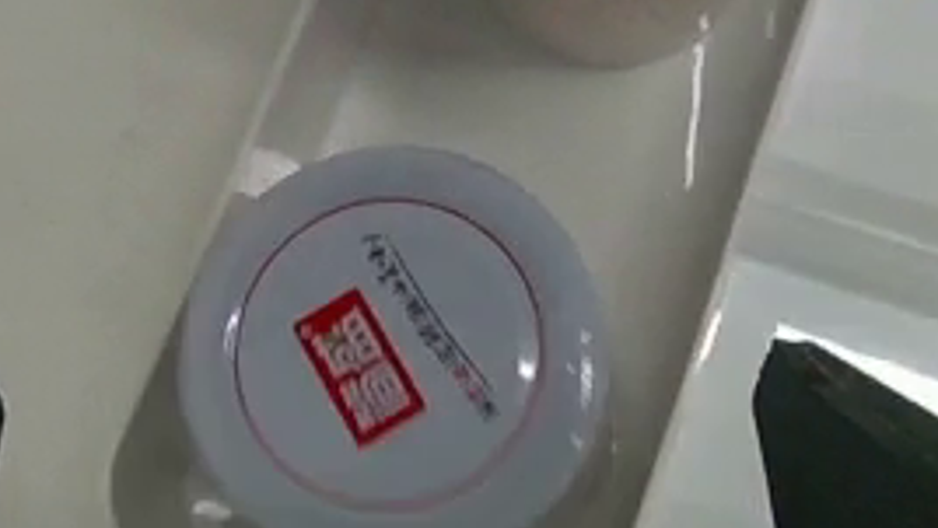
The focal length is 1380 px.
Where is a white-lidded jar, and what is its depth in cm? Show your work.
Position in the image: (393, 347)
Edges: (180, 363), (607, 363)
Size in the image = 607 - 180 = 427 px
Real size ≈ 6.2 cm
Distance from the camera = focal length × real size / size in the image = 1380 × 6.2 / 427 = 20.0 cm
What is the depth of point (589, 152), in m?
0.30
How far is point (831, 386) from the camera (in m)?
0.13
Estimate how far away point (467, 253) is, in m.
0.20
